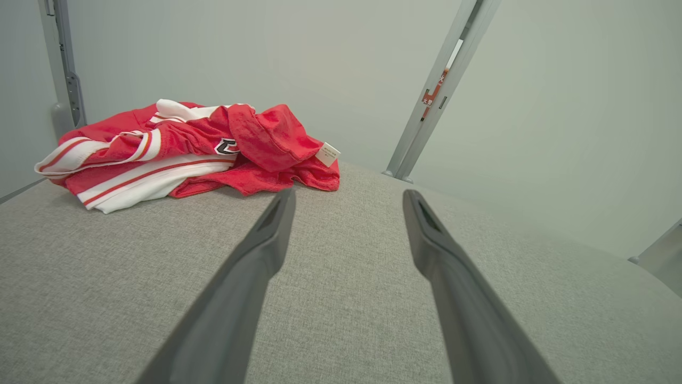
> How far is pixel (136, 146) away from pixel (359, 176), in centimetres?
29.9
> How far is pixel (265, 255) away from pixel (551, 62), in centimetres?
82.8
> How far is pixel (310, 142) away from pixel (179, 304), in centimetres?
23.8
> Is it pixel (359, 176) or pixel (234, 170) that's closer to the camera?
pixel (234, 170)
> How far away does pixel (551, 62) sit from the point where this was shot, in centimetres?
61.7
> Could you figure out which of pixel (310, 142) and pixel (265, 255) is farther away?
pixel (310, 142)
